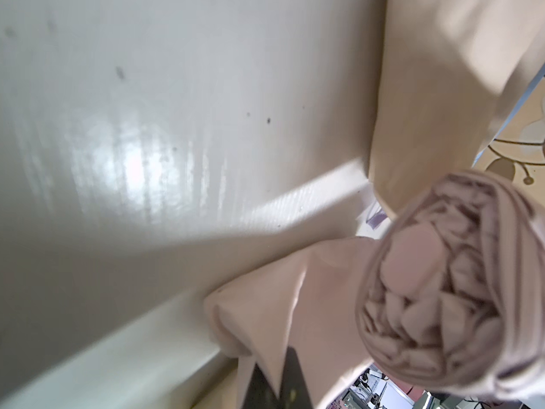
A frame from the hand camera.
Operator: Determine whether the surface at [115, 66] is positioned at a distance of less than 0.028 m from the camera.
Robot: No.
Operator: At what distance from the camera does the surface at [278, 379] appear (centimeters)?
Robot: Approx. 7.7 cm.
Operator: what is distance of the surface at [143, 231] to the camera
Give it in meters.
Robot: Approx. 0.067 m.
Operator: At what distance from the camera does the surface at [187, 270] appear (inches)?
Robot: Approx. 3.4 in.
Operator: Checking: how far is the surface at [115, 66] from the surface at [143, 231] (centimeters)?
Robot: Approx. 3.5 cm.
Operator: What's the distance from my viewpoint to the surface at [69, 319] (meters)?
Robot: Approx. 0.065 m.
